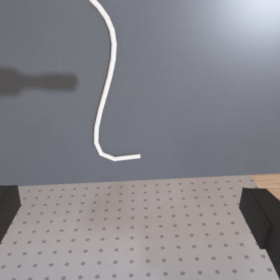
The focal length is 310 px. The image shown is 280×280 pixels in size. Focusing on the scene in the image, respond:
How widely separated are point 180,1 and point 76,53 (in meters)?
0.11

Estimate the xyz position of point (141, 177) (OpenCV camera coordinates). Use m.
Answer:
(0.002, 0.047, 0.381)

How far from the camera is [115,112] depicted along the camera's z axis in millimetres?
342

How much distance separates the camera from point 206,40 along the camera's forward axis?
0.31 meters

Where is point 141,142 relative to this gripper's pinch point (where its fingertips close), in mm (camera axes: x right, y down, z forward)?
(6, -19, 237)

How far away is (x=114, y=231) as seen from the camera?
17.62 inches

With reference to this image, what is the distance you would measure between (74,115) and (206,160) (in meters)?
0.16

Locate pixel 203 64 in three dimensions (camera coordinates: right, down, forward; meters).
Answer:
(0.067, -0.078, 0.319)

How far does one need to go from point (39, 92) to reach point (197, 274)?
11.19 inches

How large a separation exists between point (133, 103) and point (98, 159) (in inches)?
3.27

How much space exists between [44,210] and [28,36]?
0.30 m

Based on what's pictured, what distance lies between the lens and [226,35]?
30.6cm

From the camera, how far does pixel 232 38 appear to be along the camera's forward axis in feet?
1.01

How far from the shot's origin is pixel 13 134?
0.35m

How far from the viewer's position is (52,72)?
1.053 ft

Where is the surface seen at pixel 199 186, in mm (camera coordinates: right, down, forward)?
(104, 81, 538)

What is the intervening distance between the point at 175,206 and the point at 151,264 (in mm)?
122

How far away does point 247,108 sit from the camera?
34.1 cm

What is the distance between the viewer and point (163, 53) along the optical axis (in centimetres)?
31.3
